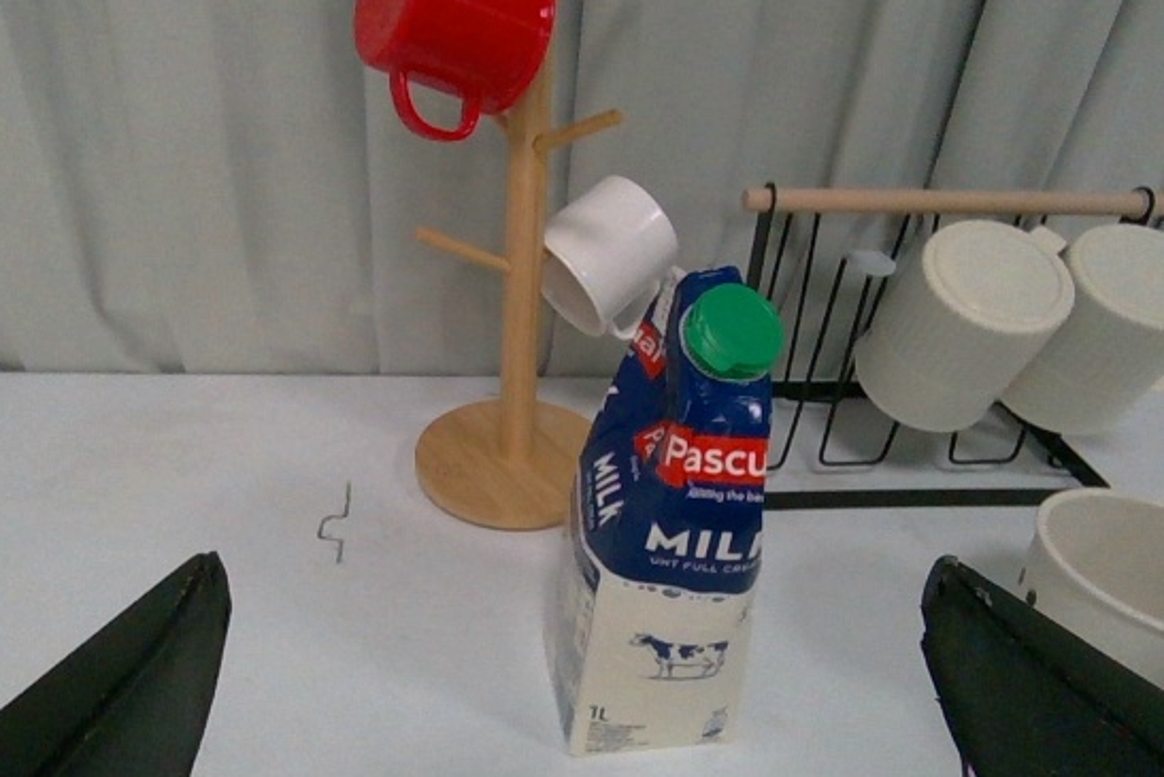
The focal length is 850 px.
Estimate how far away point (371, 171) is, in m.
0.519
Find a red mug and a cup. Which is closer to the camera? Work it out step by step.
Red mug: at (452, 7), depth ~ 35.4 cm
Cup: at (967, 311), depth ~ 41.6 cm
Comparison: 35.4 < 41.6
Answer: red mug
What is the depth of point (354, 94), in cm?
50.0
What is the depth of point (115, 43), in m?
0.471
